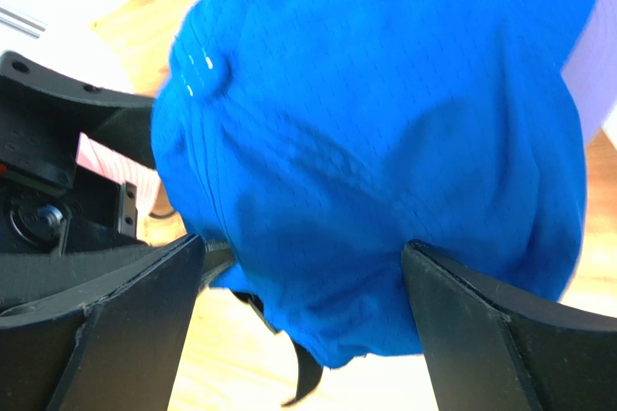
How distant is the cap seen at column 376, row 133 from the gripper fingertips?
0.057 m.

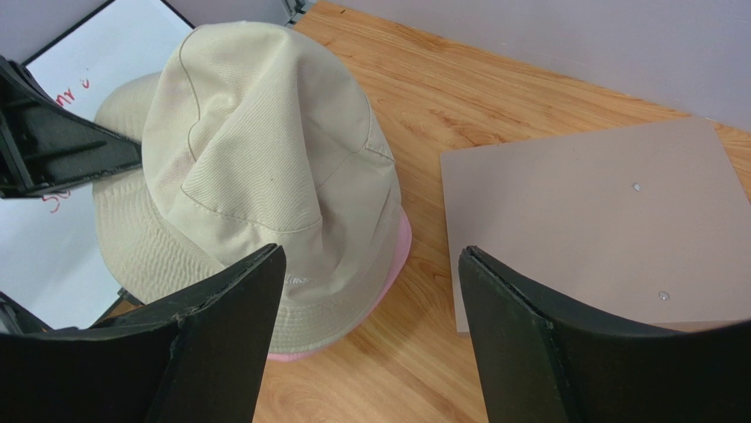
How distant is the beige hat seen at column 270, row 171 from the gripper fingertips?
0.098 m.

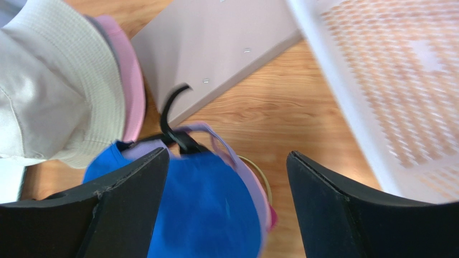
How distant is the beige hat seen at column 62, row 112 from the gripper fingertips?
0.321 m.

